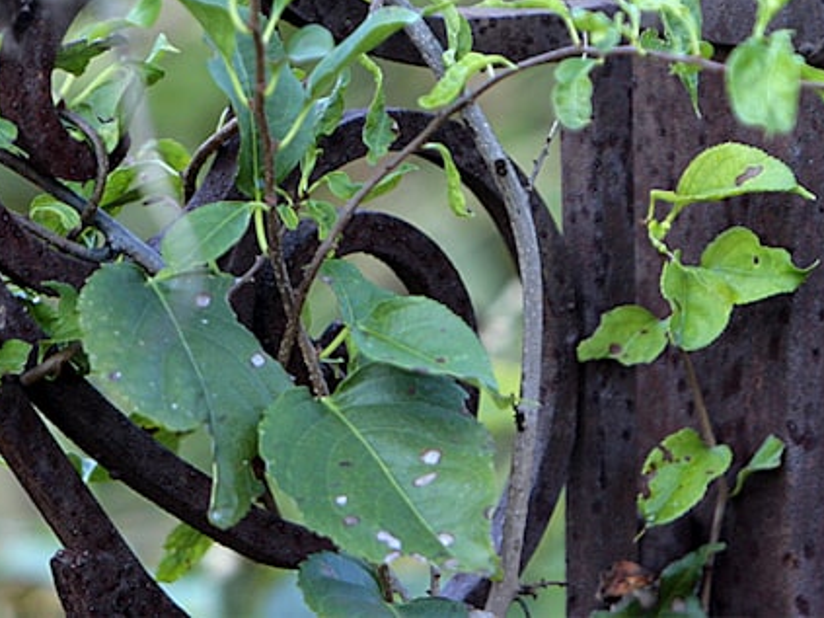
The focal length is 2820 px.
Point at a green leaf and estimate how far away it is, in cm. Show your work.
Pixel: (184, 367)
Edges: (108, 266), (260, 492)
Apparent size = sqrt((260 - 108)^2 + (492 - 266)^2) = 272 px
Physical size ≈ 5.9 cm
Distance from the camera = focal length * physical size / apparent size = 2820 * 5.9 / 272 = 61.2 cm
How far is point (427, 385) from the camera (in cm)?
64.1
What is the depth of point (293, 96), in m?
0.64
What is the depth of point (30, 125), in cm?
62.9
